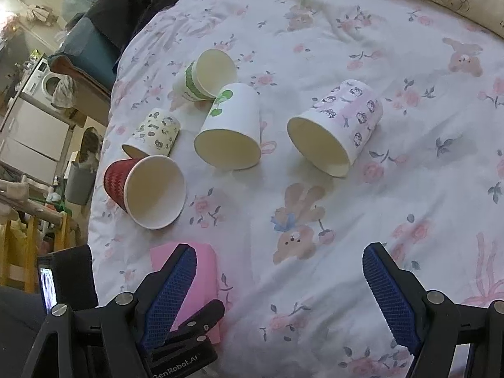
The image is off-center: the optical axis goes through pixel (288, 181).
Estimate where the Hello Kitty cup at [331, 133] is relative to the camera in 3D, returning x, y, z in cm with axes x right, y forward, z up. (4.0, 18.6, 3.5)
